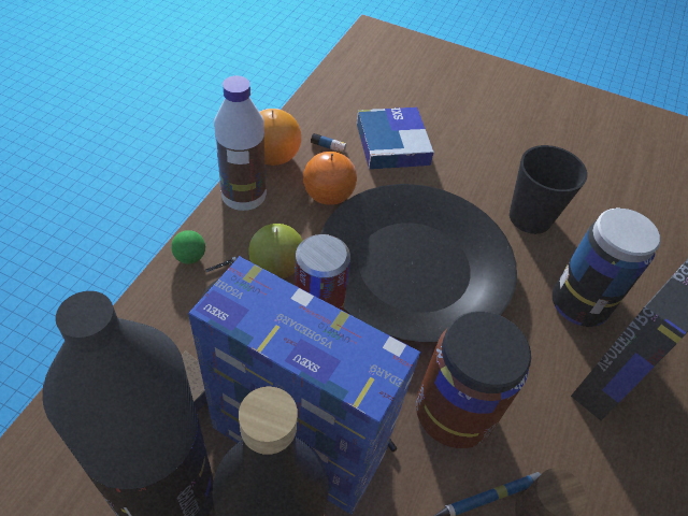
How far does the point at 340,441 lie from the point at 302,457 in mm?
96

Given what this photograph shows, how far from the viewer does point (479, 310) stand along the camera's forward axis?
0.718 m

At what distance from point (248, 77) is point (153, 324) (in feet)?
5.777

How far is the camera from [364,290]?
73.2 centimetres

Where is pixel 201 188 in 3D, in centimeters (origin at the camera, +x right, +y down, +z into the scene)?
(-44.2, -21.5, 192.3)

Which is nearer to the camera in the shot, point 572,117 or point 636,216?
point 636,216

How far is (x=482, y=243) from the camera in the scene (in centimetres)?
78.3

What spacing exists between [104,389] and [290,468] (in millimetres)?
115

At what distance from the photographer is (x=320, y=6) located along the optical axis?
2616 mm

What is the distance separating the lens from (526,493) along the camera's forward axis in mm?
574

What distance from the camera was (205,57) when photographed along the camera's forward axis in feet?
7.676

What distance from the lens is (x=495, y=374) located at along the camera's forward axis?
531 mm

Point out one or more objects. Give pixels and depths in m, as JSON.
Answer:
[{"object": "bottle", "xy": [270, 463], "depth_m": 0.334}, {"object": "box", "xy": [651, 334], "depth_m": 0.549}, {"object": "plate", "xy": [420, 259], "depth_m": 0.771}]

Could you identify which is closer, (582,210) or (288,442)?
(288,442)

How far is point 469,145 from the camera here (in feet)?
3.002

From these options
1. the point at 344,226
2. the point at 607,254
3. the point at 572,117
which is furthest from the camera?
the point at 572,117

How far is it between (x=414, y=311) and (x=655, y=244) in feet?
0.849

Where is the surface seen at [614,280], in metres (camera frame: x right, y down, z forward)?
(0.281, 0.023, 0.656)
